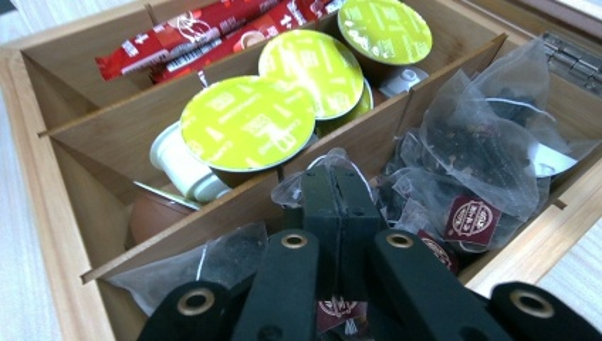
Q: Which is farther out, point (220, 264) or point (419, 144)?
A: That's point (419, 144).
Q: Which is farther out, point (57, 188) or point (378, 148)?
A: That's point (378, 148).
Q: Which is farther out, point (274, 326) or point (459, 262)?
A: That's point (459, 262).
